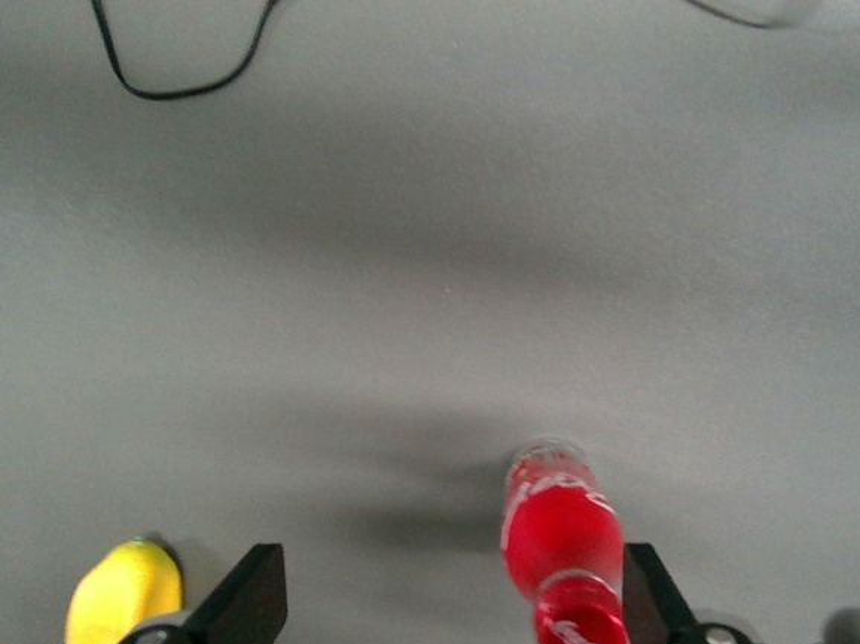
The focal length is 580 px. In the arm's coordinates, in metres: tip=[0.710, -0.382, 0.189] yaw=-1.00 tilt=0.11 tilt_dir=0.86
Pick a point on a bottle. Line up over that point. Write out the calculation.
Bottle: at (563, 542)
Where the gripper would land: (478, 438)
Error right in the picture ≈ 0.036 m
Error up in the picture ≈ -0.014 m
Picture right, in the arm's axes = (cos(yaw), sin(yaw)) = (cos(-1.00), sin(-1.00)) = (0.540, -0.841)
Picture up, in the arm's axes = (-sin(yaw), cos(yaw)) = (0.841, 0.540)
Move = error right * picture right + error up * picture up = 0.036 * (0.540, -0.841) + (-0.014) * (0.841, 0.540) = (0.008, -0.038) m
Goal = tip + move = (0.710, -0.382) + (0.008, -0.038) = (0.718, -0.420) m
Length of the move = sqrt(0.008^2 + (-0.038)^2) = 0.039 m
Lined up before moving (within 0.02 m)? 0.039 >= 0.02, so no
